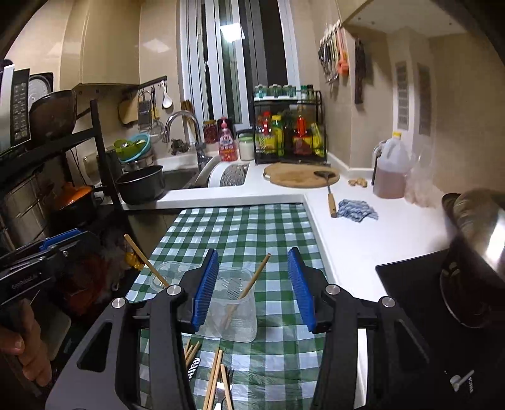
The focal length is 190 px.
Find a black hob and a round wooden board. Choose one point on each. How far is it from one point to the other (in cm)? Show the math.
Black hob: at (398, 276), depth ~ 29.8 cm
Round wooden board: at (292, 175), depth ~ 81.9 cm
Gap in the image plane ~ 30.9 cm
Depth gap = 81.9 - 29.8 = 52.1 cm
Distance = sqrt(gap in the image plane**2 + depth gap**2) = sqrt(30.9**2 + 52.1**2) = 60.6 cm
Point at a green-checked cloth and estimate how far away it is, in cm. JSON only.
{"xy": [276, 369], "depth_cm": 23.5}
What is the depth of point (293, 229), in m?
0.592
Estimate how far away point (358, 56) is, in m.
0.501
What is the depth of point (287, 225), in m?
0.617
